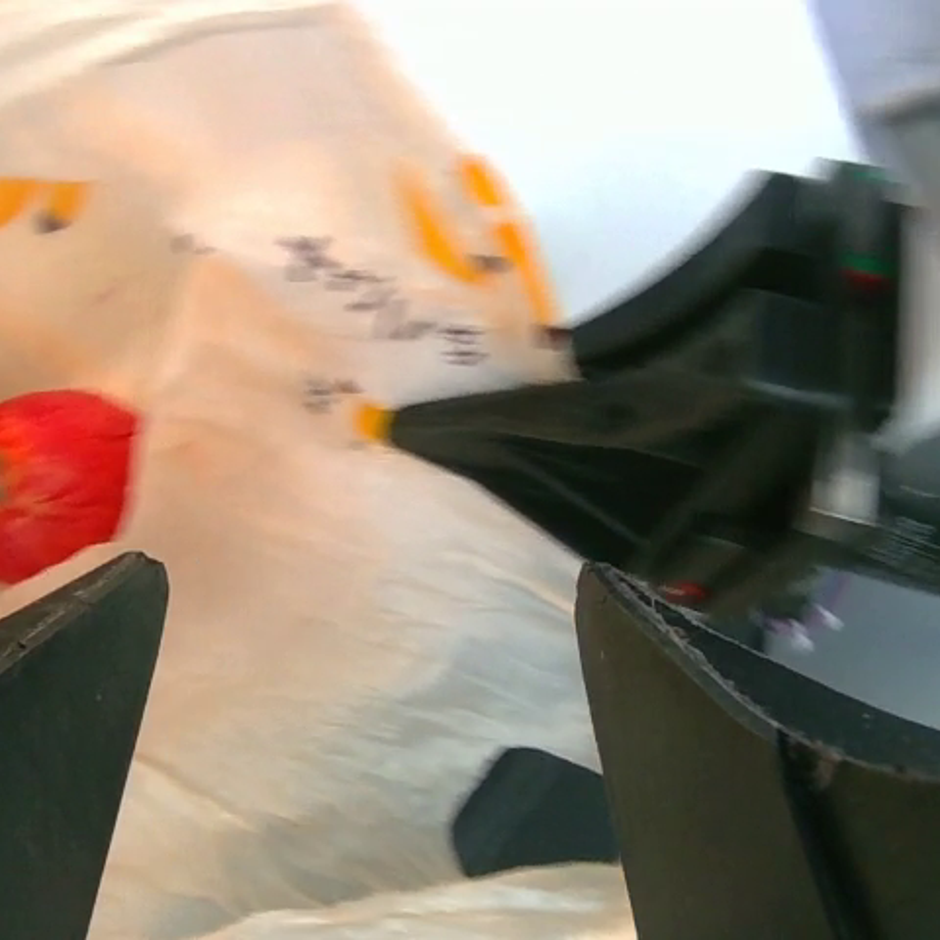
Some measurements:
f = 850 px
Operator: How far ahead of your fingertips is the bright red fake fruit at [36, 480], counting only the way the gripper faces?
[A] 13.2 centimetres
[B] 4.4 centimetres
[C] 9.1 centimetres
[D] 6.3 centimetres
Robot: D
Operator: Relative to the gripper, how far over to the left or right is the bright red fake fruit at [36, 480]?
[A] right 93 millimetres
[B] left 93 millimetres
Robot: B
